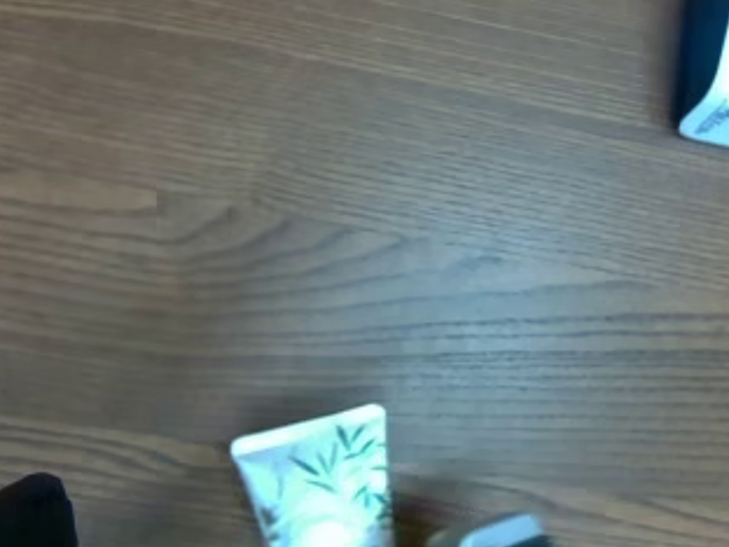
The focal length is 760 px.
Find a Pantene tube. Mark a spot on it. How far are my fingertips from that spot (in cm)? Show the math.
Where the fingertips would meet: at (453, 519), depth ≈ 9.5 cm
Pantene tube: at (311, 466), depth ≈ 34.7 cm
Ahead = object depth − fingertip depth = 34.7 − 9.5 = 25.2 cm
Right of the fingertips ≈ -6.7 cm
Down from the fingertips ≈ 6.5 cm
Straight-line distance = √(ahead² + right² + down²) = √(25.2² + (-6.7)² + 6.5²) = 26.9 cm
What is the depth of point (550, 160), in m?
0.44
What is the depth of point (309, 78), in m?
0.42
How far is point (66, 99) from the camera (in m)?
0.40
